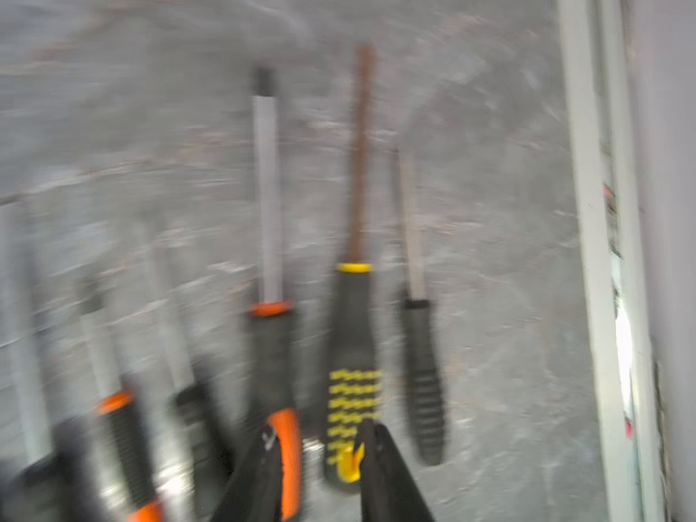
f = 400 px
Is it false or true that the orange-collared chrome-shafted screwdriver located at 270,322 lies on the side of the slim flat-blade screwdriver located at 419,364 opposite the right?
Answer:
true
If grasping right here misses the slim flat-blade screwdriver located at 419,364, was the gripper too far to the right or left in the camera view?
Answer:
left
